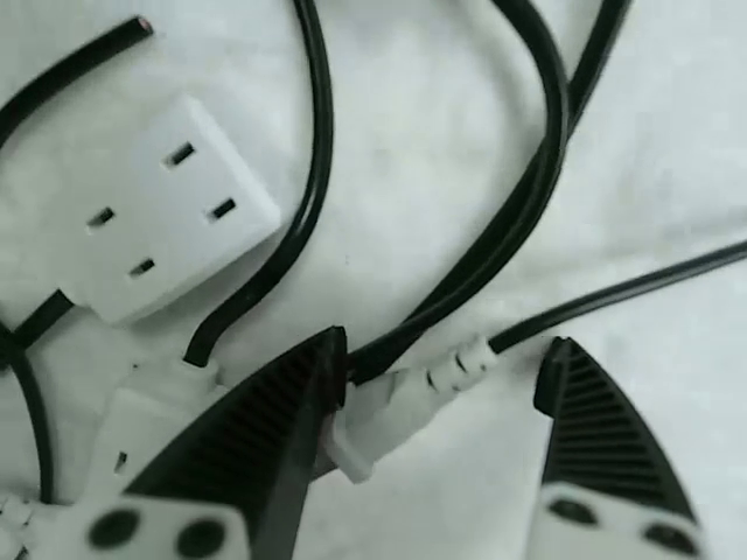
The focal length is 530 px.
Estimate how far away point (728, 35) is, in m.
0.097
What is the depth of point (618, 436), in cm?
9.1
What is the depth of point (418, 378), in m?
0.124
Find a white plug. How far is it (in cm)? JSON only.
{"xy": [182, 207], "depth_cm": 10.3}
